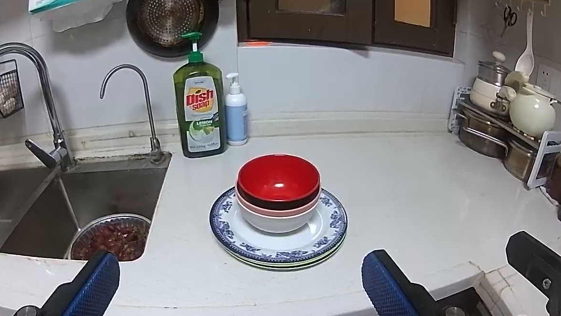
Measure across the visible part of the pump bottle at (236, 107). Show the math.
Real size ~ 18.4 cm
Edges: (235, 72), (238, 145)
Apparent size = sqrt((238 - 235)**2 + (145 - 72)**2) = 73 px
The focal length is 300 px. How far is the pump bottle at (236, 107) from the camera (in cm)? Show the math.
Depth = focal length * real size / apparent size = 300 * 18.4 / 73 = 75.6 cm
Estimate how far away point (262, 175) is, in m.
0.47
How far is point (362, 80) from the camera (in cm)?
75.7
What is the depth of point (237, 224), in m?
0.45
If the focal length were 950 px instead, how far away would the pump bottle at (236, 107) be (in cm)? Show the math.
Depth = focal length * real size / apparent size = 950 * 18.4 / 73 = 239.5 cm
